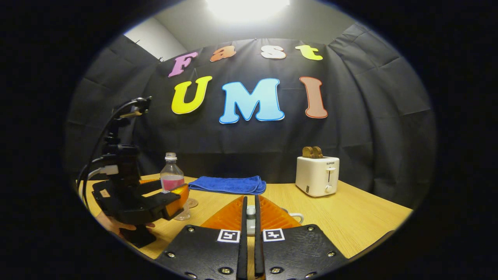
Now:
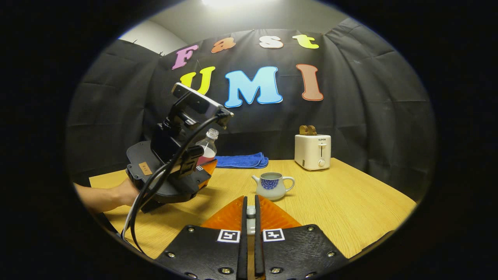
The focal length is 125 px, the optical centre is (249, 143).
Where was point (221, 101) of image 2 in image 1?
[215, 116]
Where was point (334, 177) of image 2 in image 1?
[341, 202]
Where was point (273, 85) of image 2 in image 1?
[274, 99]
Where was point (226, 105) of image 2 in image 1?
[221, 120]
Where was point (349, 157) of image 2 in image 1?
[353, 177]
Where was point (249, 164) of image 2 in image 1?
[244, 189]
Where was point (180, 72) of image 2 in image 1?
[175, 80]
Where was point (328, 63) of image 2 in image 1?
[333, 75]
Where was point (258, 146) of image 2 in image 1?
[255, 168]
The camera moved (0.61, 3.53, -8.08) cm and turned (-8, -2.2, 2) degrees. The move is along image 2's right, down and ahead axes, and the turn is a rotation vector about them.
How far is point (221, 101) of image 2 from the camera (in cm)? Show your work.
Same point in image 1: (215, 116)
Lens distortion: too large to triangulate
Depth by eye ≈ 72.2 cm
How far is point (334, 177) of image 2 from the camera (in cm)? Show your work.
Same point in image 1: (341, 202)
Lens distortion: too large to triangulate
Depth by eye ≈ 36.7 cm
